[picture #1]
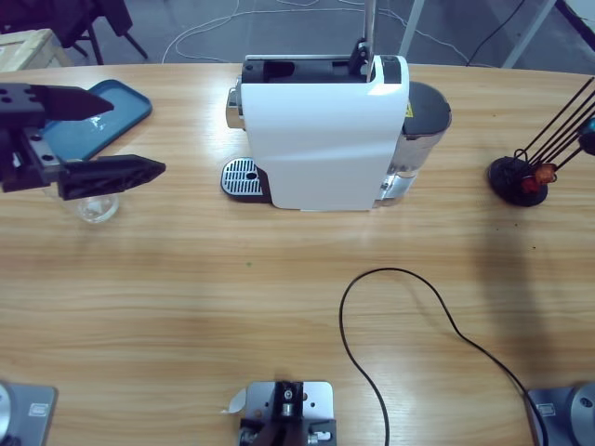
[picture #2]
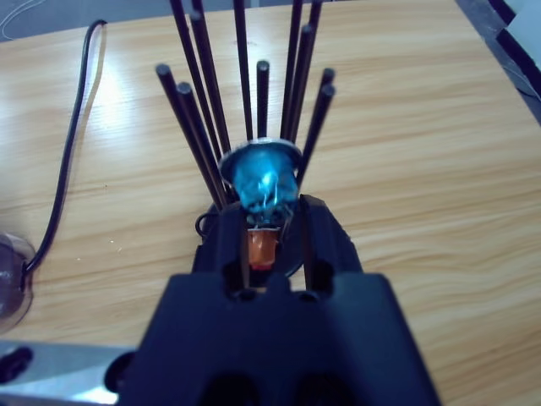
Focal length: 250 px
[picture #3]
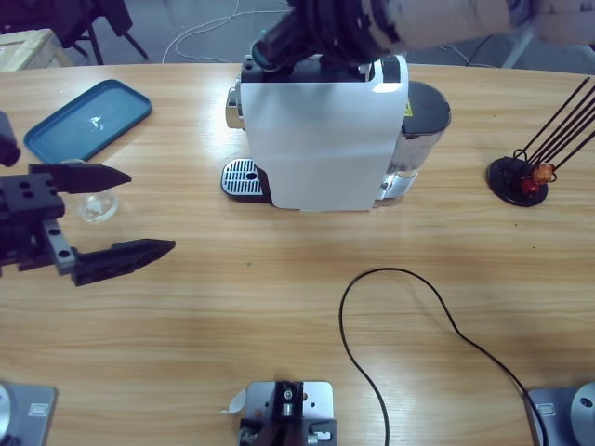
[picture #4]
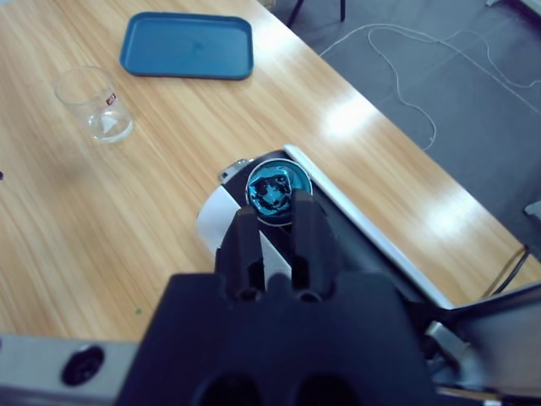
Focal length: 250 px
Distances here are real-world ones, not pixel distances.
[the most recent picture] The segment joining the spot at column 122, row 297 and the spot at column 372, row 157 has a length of 0.439 metres.
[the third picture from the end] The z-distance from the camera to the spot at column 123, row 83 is 0.321 metres.
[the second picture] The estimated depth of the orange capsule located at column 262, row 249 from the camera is 0.184 metres.
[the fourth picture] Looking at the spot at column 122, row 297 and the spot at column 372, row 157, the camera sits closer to the spot at column 122, row 297.
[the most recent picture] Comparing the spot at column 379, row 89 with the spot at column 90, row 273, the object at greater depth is the spot at column 379, row 89.
